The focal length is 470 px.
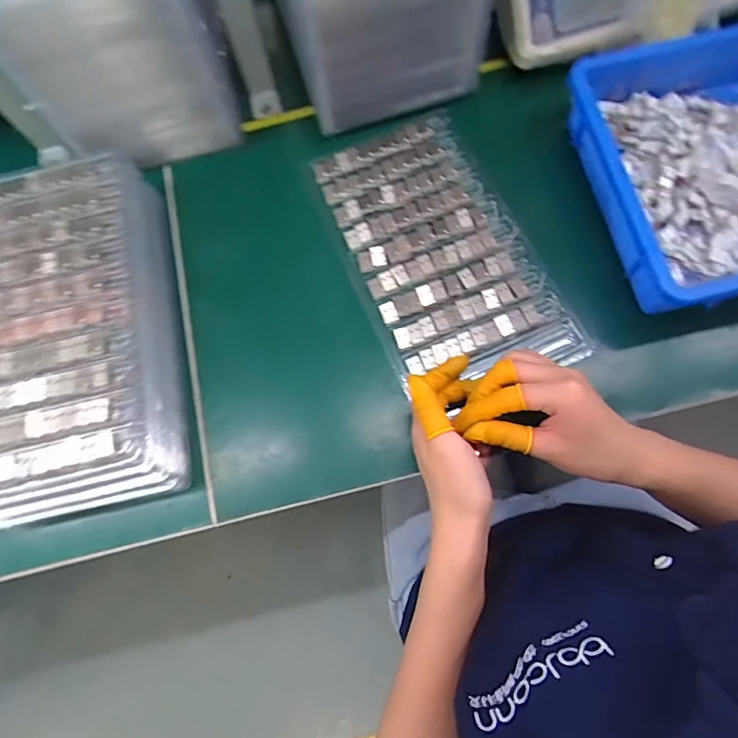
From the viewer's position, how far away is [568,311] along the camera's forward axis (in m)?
0.419

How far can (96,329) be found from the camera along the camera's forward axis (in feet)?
1.269

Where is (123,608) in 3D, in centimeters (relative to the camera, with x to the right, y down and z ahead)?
(-53.8, 52.5, 103.6)

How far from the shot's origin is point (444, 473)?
1.031 ft

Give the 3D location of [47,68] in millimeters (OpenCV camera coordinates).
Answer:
(-280, -261, 411)

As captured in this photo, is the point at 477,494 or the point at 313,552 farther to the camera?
the point at 313,552

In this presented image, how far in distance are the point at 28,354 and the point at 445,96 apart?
462 mm

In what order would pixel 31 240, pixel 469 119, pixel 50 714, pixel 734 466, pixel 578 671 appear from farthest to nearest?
pixel 50 714
pixel 469 119
pixel 31 240
pixel 734 466
pixel 578 671

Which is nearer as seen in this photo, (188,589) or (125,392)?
(125,392)

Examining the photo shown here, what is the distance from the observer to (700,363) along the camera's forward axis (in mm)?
434

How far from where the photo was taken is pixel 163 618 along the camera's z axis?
1.056m

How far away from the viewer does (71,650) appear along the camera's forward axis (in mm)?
993

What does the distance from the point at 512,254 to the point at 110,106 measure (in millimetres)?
402

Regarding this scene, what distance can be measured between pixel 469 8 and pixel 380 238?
0.668 ft

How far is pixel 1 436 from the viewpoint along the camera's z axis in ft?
1.183

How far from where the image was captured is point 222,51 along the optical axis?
1.482 ft

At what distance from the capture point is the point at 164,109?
45.2 centimetres

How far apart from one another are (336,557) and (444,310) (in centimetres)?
87.3

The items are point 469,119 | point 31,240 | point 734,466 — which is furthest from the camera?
point 469,119

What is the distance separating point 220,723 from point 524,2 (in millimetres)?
1344

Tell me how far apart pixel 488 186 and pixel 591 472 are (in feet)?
0.937

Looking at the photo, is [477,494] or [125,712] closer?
[477,494]

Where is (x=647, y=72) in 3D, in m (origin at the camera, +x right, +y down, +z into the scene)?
(0.257, -0.274, 0.437)
